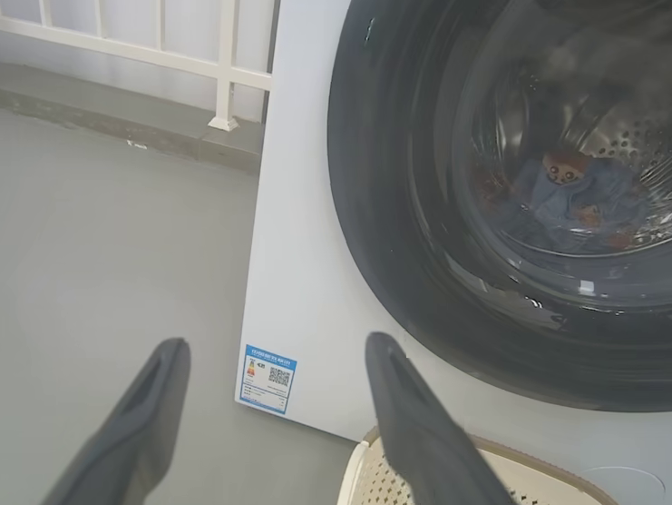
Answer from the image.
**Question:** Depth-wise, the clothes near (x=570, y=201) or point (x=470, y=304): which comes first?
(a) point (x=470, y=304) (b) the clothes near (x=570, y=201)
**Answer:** a

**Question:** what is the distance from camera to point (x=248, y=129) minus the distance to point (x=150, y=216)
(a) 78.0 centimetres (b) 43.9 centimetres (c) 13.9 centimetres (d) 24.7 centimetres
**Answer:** d

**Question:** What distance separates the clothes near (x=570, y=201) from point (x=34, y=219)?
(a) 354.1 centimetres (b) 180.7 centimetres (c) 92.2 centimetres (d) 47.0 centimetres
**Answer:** c

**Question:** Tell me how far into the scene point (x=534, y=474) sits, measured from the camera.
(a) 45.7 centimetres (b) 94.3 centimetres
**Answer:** a

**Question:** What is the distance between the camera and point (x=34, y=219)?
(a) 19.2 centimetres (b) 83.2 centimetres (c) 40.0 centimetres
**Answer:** b

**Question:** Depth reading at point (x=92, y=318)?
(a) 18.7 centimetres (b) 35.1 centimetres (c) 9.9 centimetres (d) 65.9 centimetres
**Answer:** d

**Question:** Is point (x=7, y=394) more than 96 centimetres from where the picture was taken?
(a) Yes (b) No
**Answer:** b

